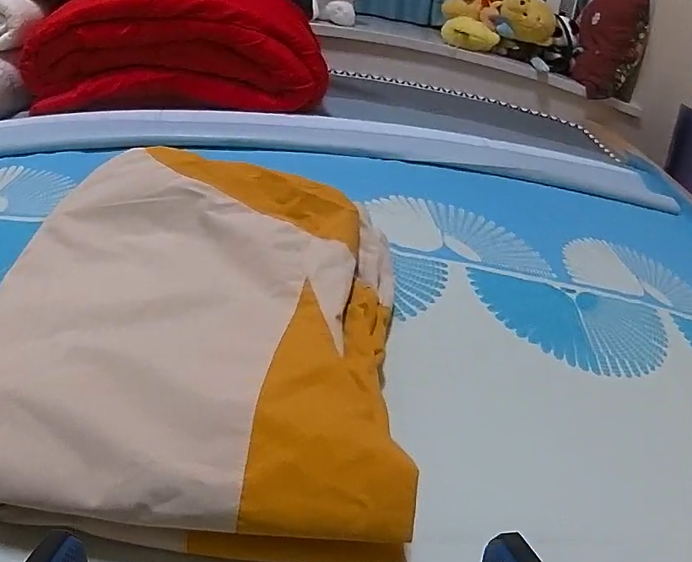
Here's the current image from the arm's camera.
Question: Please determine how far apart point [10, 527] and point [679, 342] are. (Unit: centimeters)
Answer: Approximately 68.7 cm

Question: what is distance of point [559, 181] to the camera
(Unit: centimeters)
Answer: Approximately 90.7 cm

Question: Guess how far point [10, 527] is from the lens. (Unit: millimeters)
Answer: Approximately 232 mm

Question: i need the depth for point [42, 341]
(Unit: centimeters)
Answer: Approximately 27.5 cm

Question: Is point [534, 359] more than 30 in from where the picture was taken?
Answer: No

